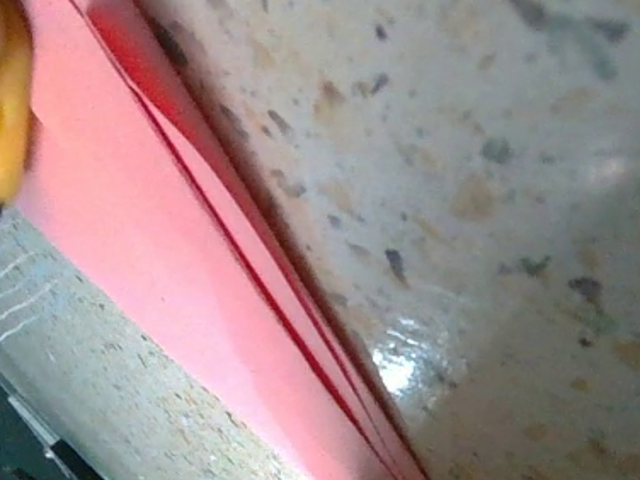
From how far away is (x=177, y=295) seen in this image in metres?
0.10

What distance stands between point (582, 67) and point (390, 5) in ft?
0.04

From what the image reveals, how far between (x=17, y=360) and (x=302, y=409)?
1.087 feet

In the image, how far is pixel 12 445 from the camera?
676 mm

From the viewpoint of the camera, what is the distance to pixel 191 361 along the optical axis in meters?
0.11

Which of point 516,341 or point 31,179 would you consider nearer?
point 516,341

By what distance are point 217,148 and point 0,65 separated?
0.101 ft

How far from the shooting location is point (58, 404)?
35.0 centimetres

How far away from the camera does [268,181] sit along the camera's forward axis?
64 millimetres

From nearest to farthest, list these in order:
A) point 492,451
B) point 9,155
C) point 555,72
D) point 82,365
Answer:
point 555,72, point 492,451, point 9,155, point 82,365

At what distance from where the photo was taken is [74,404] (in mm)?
296

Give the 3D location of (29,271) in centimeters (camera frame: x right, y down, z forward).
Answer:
(-7.9, 0.9, 18.5)

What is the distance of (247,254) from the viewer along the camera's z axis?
7.1 cm

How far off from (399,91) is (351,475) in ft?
0.20

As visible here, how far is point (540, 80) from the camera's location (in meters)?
0.04

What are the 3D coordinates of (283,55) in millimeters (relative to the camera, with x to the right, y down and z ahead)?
(-3, -14, 52)

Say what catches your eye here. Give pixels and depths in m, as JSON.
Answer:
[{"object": "paper", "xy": [155, 242], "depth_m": 0.090}]

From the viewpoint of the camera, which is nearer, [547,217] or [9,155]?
[547,217]
